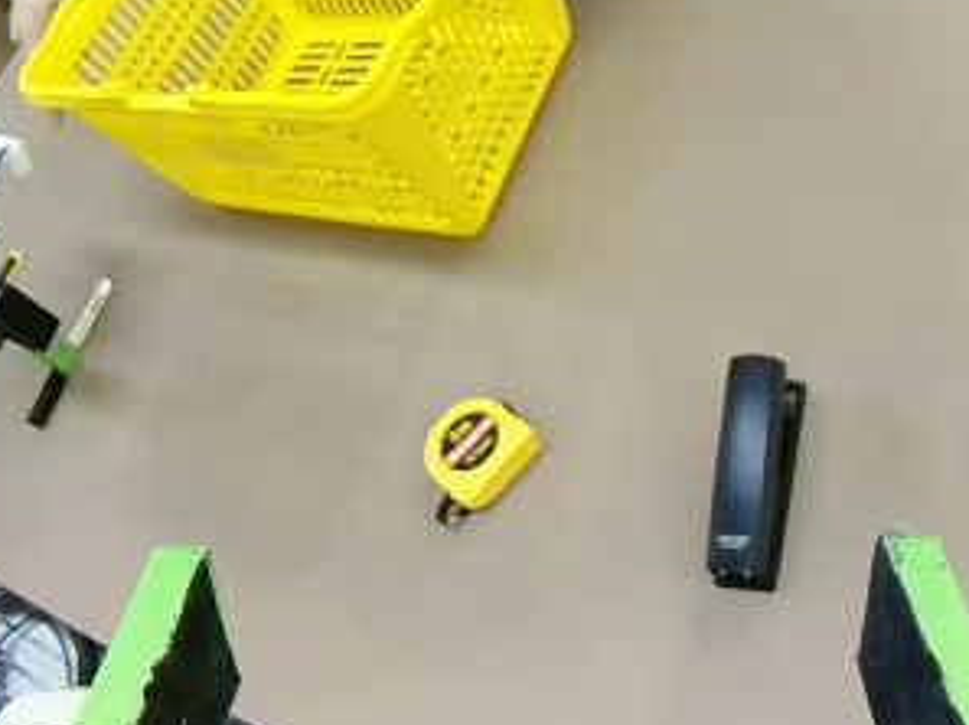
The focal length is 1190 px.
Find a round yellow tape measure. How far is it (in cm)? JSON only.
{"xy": [481, 445], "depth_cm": 67.8}
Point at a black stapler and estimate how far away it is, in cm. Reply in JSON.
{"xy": [765, 406], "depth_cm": 58.7}
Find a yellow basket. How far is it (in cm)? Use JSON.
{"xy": [321, 31], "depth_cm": 100.1}
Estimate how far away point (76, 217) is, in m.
1.006
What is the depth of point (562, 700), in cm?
58.9
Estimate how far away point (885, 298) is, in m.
0.651
